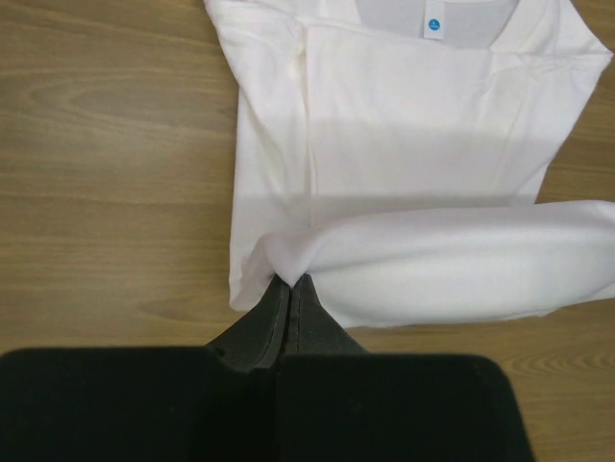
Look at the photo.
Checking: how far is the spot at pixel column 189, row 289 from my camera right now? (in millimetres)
The spot at pixel column 189, row 289 sits about 288 millimetres away.
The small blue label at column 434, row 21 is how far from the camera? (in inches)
Estimated at 11.1 inches.
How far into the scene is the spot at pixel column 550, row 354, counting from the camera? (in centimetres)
37.9 centimetres, roughly.
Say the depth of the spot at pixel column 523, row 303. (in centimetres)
That's 19.4 centimetres.
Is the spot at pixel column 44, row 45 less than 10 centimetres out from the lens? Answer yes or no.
no
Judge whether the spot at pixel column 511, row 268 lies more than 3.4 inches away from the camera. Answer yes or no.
yes
